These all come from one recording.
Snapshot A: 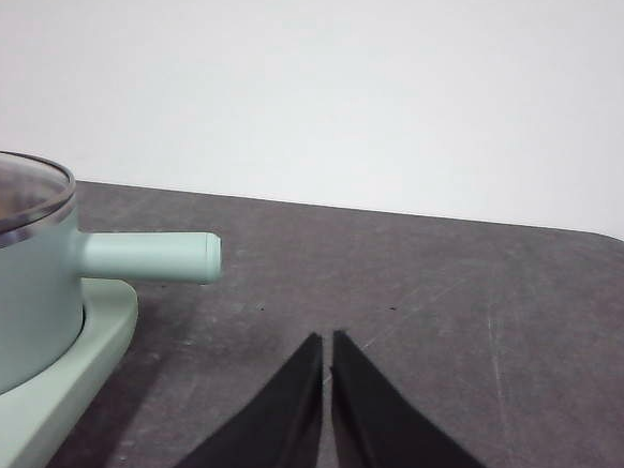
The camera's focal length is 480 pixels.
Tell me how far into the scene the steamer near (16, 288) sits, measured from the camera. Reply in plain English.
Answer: The range from the camera to the steamer near (16, 288) is 9.6 in.
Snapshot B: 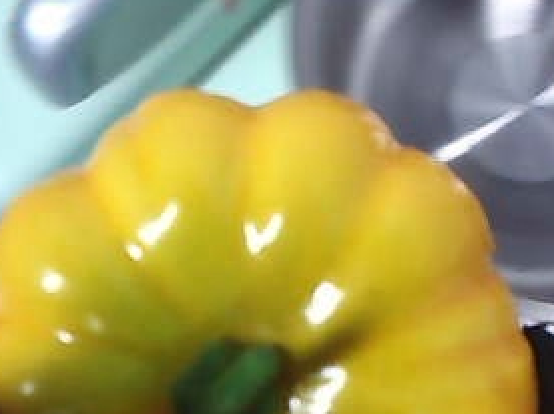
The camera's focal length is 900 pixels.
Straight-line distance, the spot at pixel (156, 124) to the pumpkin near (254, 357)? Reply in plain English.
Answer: The Euclidean distance from the spot at pixel (156, 124) to the pumpkin near (254, 357) measures 1.2 in.
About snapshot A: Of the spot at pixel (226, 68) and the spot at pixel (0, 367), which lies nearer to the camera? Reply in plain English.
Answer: Comparing the spot at pixel (226, 68) with the spot at pixel (0, 367), the nearer to the camera is the spot at pixel (0, 367).
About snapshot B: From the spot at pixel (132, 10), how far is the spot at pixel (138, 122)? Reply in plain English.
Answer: The spot at pixel (132, 10) and the spot at pixel (138, 122) sit about 7.3 in from each other.
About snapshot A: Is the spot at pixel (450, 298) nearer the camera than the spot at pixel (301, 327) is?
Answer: No
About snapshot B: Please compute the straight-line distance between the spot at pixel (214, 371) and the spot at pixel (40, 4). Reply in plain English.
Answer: A straight line from the spot at pixel (214, 371) to the spot at pixel (40, 4) would be 7.1 in long.
